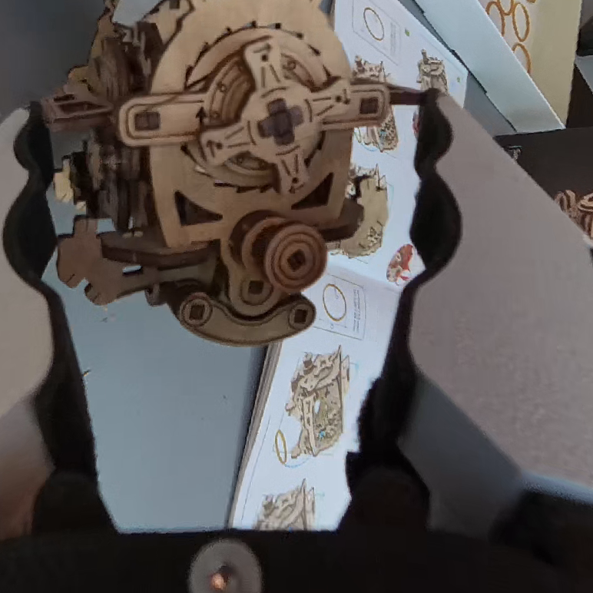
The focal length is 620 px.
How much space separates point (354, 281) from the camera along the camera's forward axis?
12.14 inches

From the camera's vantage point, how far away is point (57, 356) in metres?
0.075

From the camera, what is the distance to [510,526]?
0.239 ft

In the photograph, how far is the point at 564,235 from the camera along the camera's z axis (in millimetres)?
96

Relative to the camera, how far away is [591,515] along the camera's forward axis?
0.224 feet

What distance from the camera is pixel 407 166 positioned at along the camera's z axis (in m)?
0.322
